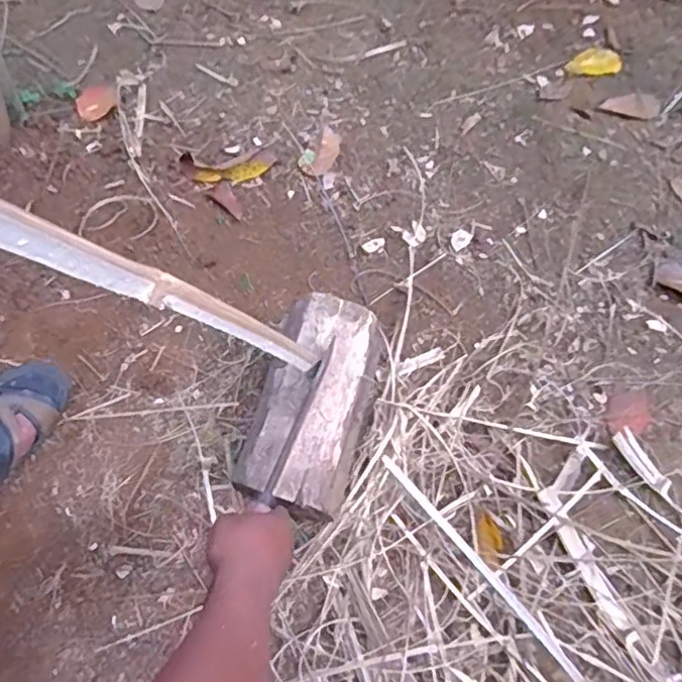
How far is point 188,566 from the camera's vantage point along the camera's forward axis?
29.54 inches

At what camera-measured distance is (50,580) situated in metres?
0.723

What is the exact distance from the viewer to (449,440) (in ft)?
2.759

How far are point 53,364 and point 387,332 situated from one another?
0.473 meters

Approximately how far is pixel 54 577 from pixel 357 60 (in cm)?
102.0

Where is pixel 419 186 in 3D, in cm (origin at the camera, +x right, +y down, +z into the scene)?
(12.7, -25.1, 108.2)

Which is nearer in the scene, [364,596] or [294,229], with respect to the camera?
[364,596]

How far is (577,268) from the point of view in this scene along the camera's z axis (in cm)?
102.5

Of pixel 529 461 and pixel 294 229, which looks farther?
pixel 294 229

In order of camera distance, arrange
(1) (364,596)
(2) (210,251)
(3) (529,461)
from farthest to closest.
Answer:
1. (2) (210,251)
2. (3) (529,461)
3. (1) (364,596)

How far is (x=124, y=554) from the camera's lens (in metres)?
0.750

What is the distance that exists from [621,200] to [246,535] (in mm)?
883

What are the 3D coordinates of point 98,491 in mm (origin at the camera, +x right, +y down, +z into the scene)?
(-315, 198, 778)

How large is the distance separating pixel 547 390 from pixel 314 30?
82.4 centimetres

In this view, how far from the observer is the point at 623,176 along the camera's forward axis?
1.131m

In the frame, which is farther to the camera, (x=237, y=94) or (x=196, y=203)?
(x=237, y=94)

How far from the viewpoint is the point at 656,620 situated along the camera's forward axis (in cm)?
75.7

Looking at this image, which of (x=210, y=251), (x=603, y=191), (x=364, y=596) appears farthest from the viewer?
(x=603, y=191)

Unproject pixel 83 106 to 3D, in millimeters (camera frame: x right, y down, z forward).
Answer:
(-444, -395, 1095)

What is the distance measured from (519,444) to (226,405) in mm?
401

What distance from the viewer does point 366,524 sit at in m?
0.768

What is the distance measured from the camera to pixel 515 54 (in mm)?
1277

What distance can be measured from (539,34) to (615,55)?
0.494 feet
